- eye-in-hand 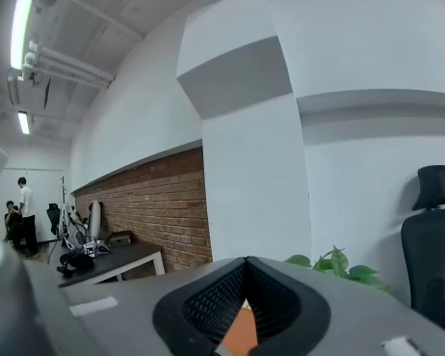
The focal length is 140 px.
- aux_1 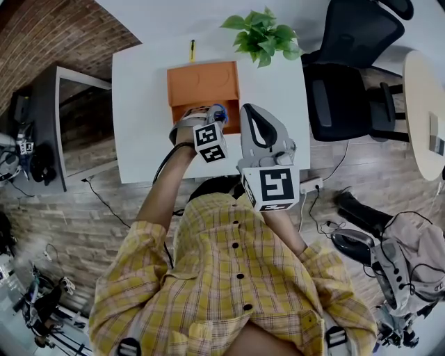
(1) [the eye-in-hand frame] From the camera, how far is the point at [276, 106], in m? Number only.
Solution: 0.471
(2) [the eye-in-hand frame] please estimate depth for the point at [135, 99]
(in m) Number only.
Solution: 1.149
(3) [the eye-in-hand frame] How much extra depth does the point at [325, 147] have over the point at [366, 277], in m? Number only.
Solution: 0.333
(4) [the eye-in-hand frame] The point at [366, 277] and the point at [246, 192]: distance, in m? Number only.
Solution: 0.446
